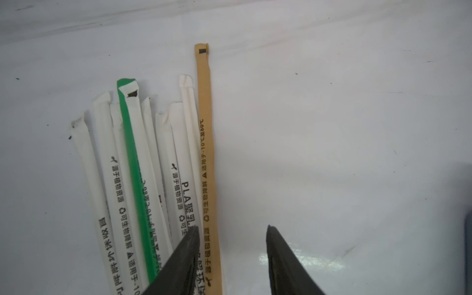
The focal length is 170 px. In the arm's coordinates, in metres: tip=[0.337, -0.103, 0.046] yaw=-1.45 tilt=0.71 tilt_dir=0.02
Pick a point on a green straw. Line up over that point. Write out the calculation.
Green straw: pixel (138, 187)
Going straight down, the gripper lands at: (230, 224)
Error right in the image ≈ -0.071 m
Error up in the image ≈ 0.027 m
Image right, in the arm's axes = (cos(yaw), sin(yaw)) = (cos(-1.45), sin(-1.45)) = (0.121, -0.993)
Image up, in the arm's axes = (-sin(yaw), cos(yaw)) = (0.993, 0.121)
Move = error right × image right + error up × image up = -0.071 × (0.121, -0.993) + 0.027 × (0.993, 0.121) = (0.018, 0.074) m
New position = tip + move = (0.337, -0.103) + (0.018, 0.074) = (0.355, -0.029) m
Length of the move = √(0.018² + 0.074²) = 0.076 m
Lined up already (within 0.02 m)? 0.076 ≥ 0.02, so no
